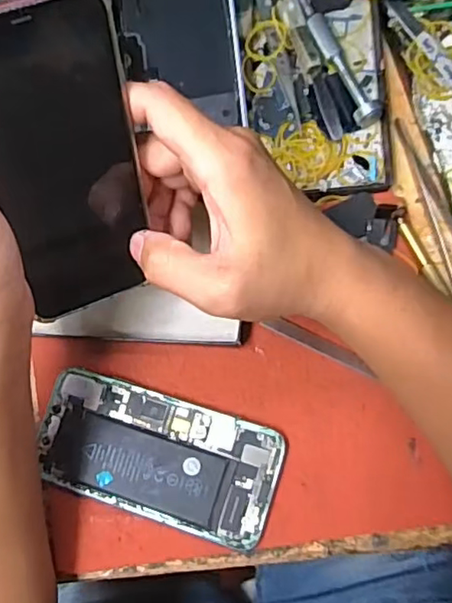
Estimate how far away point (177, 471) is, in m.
0.36
